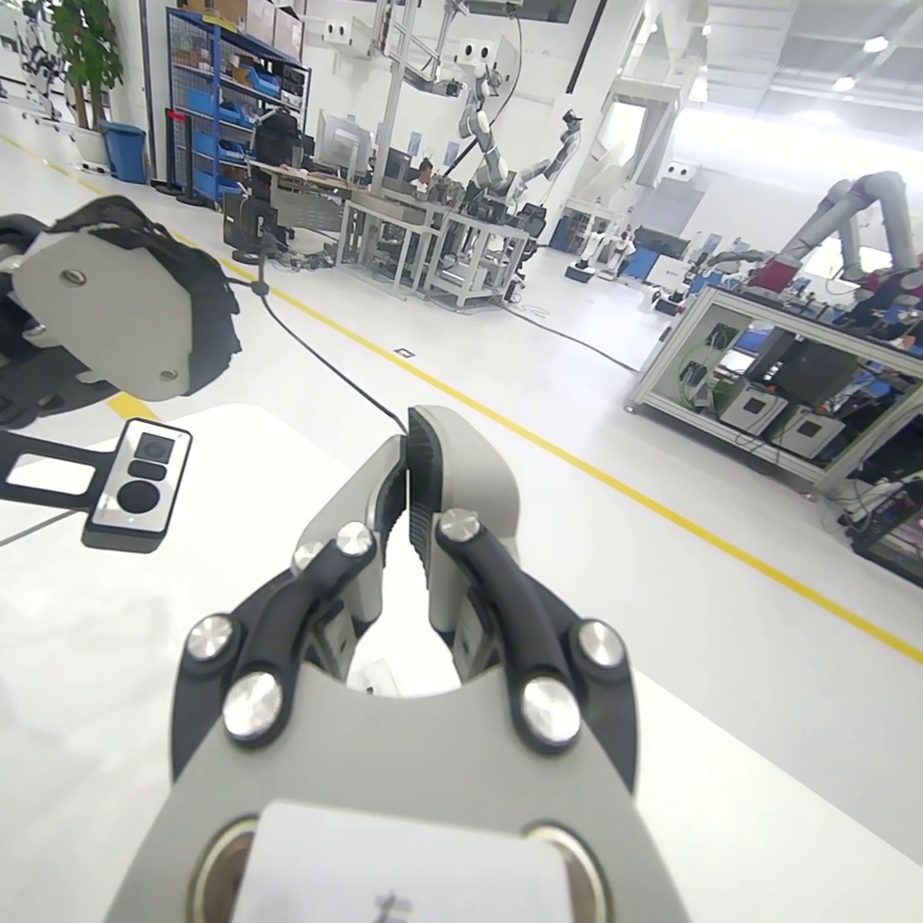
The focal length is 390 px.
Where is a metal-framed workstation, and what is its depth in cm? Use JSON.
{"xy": [750, 414], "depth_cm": 250.6}
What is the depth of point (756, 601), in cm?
156.2
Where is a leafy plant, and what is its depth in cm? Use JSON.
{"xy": [81, 27], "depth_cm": 367.0}
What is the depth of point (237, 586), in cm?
36.6
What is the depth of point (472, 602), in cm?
7.9
